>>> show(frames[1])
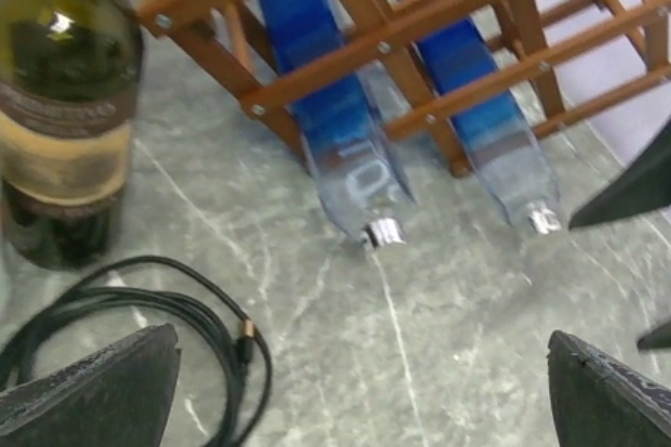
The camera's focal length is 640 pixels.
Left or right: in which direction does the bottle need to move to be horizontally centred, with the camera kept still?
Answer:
Right
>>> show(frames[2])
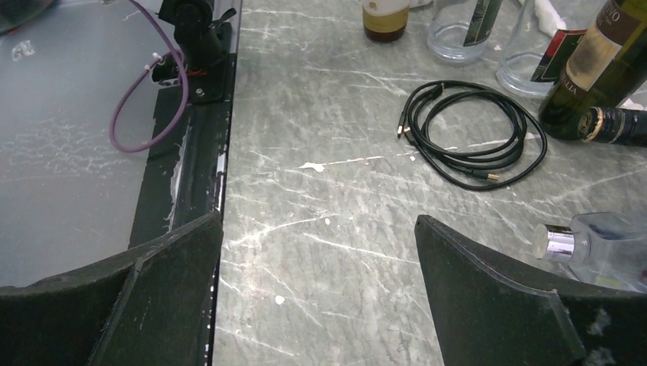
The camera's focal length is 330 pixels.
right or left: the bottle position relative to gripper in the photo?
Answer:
Right
